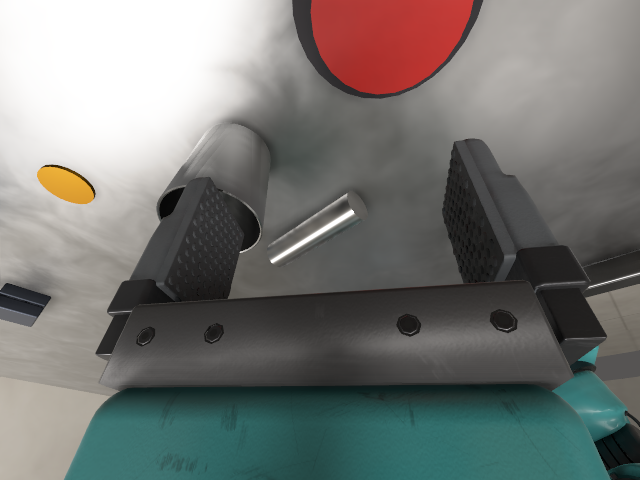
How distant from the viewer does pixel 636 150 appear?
20.5 cm

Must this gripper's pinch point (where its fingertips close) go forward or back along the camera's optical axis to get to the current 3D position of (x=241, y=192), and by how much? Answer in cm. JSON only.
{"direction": "forward", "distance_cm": 3.2}

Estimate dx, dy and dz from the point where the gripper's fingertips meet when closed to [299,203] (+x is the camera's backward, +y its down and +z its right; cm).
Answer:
(-12.6, -1.2, -2.2)

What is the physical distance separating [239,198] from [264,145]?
6.6cm

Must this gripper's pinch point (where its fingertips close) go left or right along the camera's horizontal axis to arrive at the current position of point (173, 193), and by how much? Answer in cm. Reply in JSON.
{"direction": "left", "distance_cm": 9.4}

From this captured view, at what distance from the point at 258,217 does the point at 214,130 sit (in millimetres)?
72

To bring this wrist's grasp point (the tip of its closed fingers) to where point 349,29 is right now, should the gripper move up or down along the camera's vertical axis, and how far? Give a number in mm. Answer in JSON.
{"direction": "up", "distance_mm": 77}

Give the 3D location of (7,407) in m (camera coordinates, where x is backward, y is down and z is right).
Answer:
(-1.875, 1.050, -1.959)

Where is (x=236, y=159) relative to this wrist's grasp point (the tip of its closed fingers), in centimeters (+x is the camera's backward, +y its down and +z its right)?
(-4.5, -2.8, -5.4)

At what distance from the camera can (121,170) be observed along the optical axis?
0.236 metres

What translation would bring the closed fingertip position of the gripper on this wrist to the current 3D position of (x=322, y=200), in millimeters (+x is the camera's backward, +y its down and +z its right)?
(-123, -14, -3)

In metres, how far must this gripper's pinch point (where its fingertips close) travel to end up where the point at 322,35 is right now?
0.076

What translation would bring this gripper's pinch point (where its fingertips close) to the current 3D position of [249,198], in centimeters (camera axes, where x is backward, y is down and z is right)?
(-3.6, -0.4, -4.4)

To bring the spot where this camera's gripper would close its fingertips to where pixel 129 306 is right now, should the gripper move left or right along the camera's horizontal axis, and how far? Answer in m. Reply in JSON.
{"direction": "left", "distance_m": 0.059}

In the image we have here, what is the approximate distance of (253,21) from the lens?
6.15 inches

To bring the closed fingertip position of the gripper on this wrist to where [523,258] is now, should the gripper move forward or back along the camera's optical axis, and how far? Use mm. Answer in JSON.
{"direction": "back", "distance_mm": 58}

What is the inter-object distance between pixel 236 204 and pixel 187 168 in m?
0.059

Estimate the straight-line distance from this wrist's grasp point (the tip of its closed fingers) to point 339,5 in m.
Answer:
0.083

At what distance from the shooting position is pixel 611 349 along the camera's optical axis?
2696mm

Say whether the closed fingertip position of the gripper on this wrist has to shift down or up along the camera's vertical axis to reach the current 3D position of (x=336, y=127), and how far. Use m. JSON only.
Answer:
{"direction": "up", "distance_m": 0.056}
